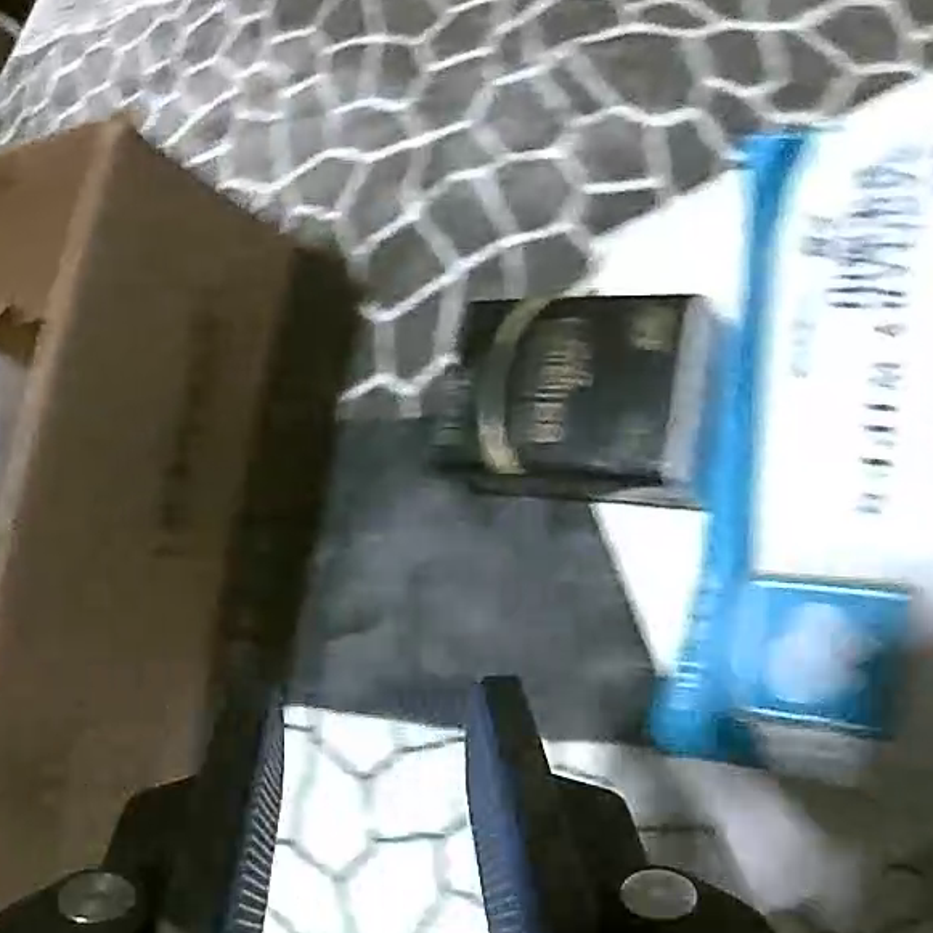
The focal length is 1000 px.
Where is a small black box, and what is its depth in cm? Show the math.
Pixel: (569, 392)
Edge pixels: (566, 496), (575, 296)
Size in pixels = √((575 − 566)² + (496 − 296)²) = 200 px
Real size ≈ 5.2 cm
Depth = focal length × real size / size in pixels = 1000 × 5.2 / 200 = 26.0 cm
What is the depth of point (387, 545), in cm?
29.0
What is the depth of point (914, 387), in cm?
18.7
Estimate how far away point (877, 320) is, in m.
0.198
